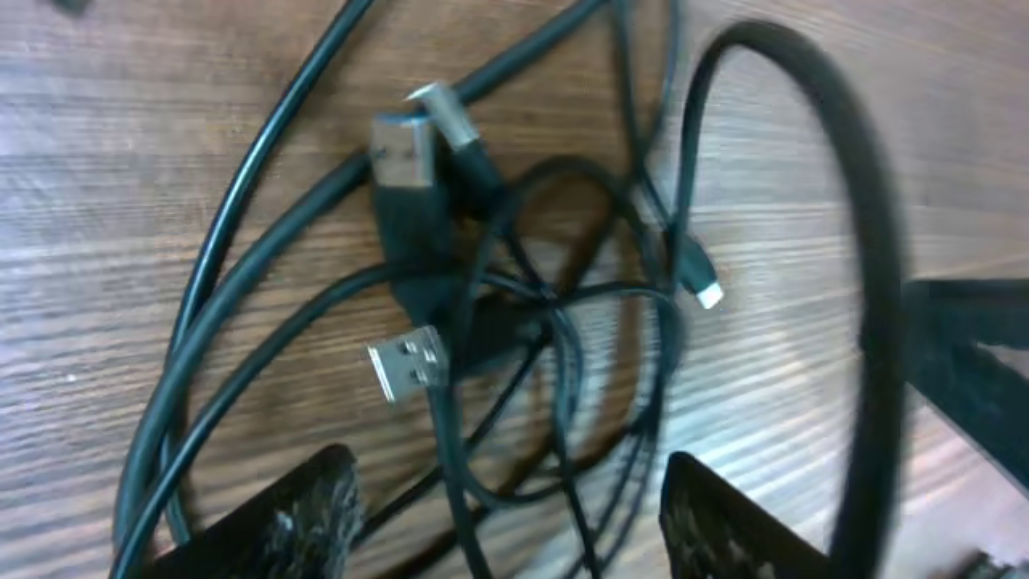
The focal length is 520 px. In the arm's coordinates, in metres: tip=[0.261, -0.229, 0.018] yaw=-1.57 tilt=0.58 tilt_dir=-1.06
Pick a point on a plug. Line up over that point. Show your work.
Plug: at (407, 362)
Spot straight below the gripper: (450, 418)
Gap right in the picture ≈ -0.013 m
Gap up in the picture ≈ 0.019 m
Picture right, in the arm's axes = (cos(yaw), sin(yaw)) = (cos(-1.57), sin(-1.57)) = (0.001, -1.000)
Picture up, in the arm's axes = (-sin(yaw), cos(yaw)) = (1.000, 0.001)
Move = gap right × picture right + gap up × picture up = -0.013 × (0.001, -1.000) + 0.019 × (1.000, 0.001) = (0.019, 0.013) m
Goal = tip + move = (0.261, -0.229) + (0.019, 0.013) = (0.280, -0.216) m
Length of the move = √(0.019² + 0.013²) = 0.023 m
Lined up to begin with (within 0.02 m)? 0.023 ≥ 0.02, so no
